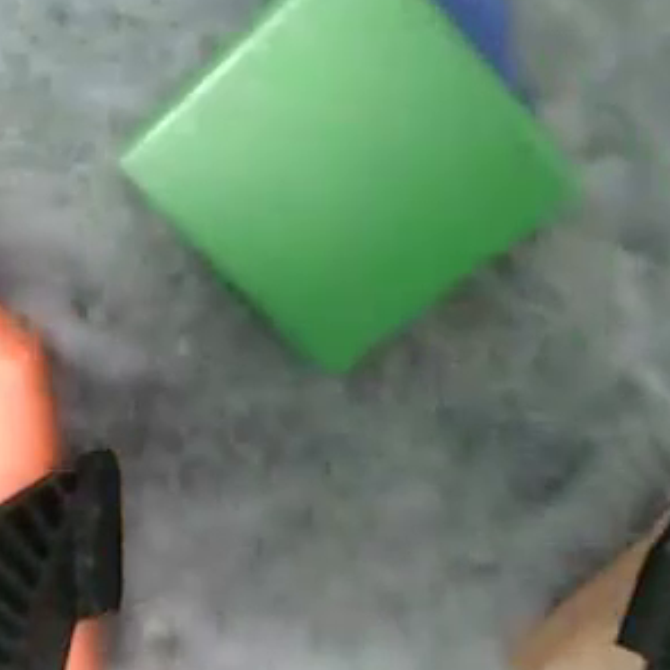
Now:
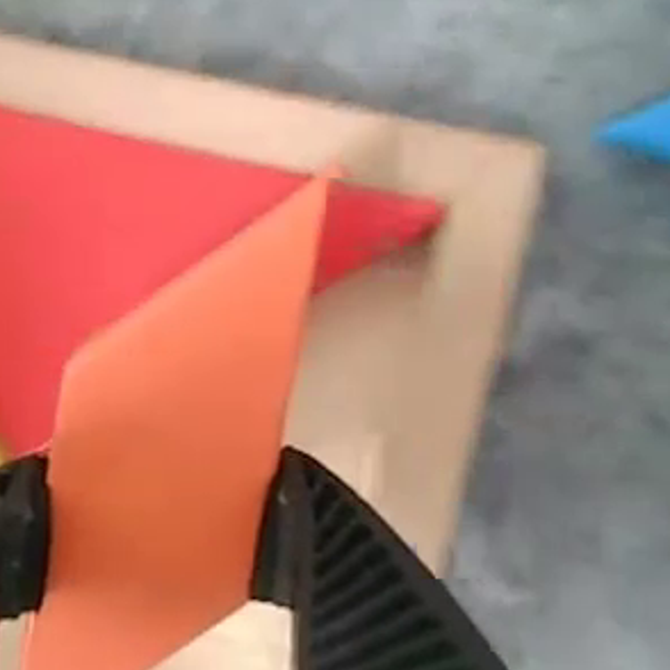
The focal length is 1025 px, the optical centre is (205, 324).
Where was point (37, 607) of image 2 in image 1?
on the gripper
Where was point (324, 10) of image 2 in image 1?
out of view
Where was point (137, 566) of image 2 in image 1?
out of view
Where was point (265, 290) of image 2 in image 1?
out of view
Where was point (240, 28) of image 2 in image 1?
out of view
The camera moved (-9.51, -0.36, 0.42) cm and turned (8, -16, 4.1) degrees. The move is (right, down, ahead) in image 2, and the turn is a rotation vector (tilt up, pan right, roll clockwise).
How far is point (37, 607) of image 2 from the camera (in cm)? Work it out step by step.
In image 1: it moves with the camera, so can't triangulate
Depth by eye ~ 11.3 cm
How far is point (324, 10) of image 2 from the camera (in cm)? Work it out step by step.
In image 1: out of view, so can't triangulate
Depth by eye ~ 14.4 cm
